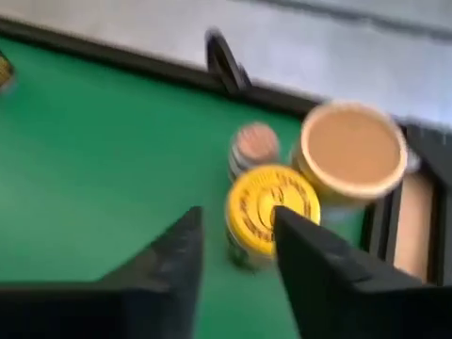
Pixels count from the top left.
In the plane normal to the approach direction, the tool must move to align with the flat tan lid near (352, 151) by 0.07 m to the right and 0.00 m up.
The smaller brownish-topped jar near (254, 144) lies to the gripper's right.
